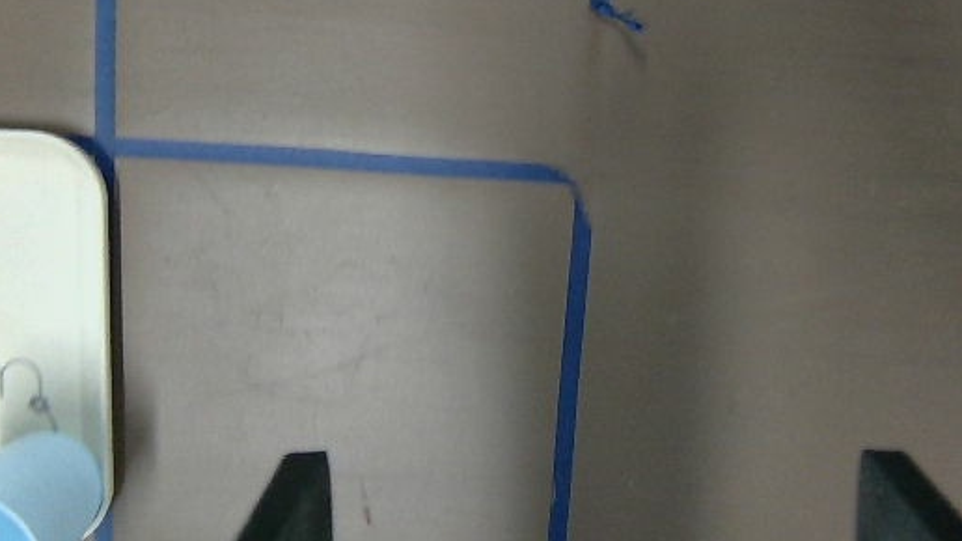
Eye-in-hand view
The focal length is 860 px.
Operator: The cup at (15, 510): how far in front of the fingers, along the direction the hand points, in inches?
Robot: 7.7 inches
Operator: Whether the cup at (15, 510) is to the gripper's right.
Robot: no
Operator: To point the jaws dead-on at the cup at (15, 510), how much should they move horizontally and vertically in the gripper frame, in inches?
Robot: left: 9.4 inches, down: 4.6 inches
